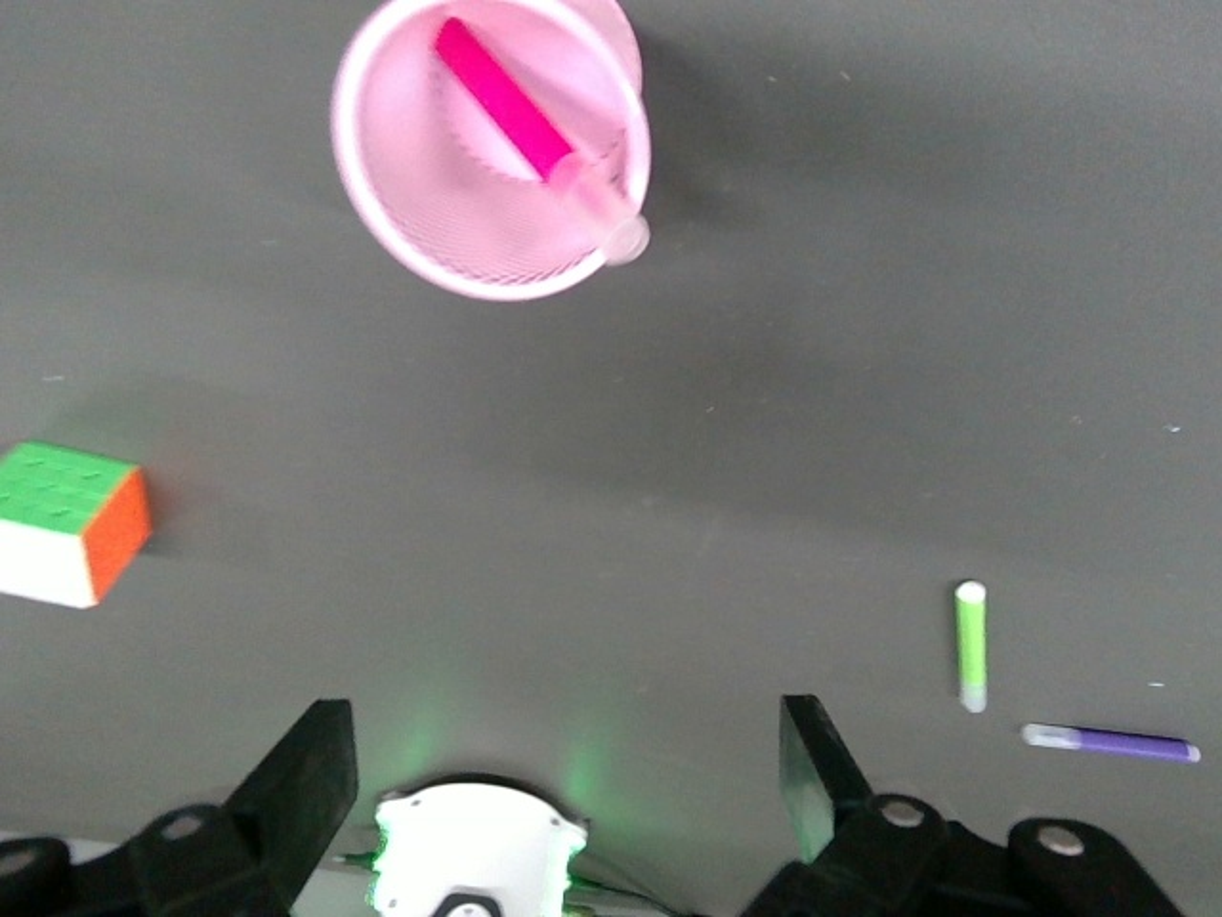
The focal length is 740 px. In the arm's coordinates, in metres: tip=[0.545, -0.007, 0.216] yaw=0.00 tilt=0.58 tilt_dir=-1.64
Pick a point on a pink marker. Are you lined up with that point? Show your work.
Pink marker: pixel (506, 100)
Going straight down, the gripper lands at: (612, 292)
Gap right in the image ≈ -0.031 m
Gap up in the image ≈ 0.094 m
Image right, in the arm's axes = (cos(yaw), sin(yaw)) = (cos(0.00), sin(0.00)) = (1.000, 0.000)
Image up, in the arm's axes = (-sin(yaw), cos(yaw)) = (0.000, 1.000)
Move = gap right × image right + gap up × image up = -0.031 × (1.000, 0.000) + 0.094 × (0.000, 1.000) = (-0.031, 0.094) m
Goal = tip + move = (0.545, -0.007) + (-0.031, 0.094) = (0.514, 0.087) m
Distance to move = √((-0.031)² + 0.094²) = 0.099 m
Lined up (within 0.02 m)? 0.099 ≥ 0.02, so no
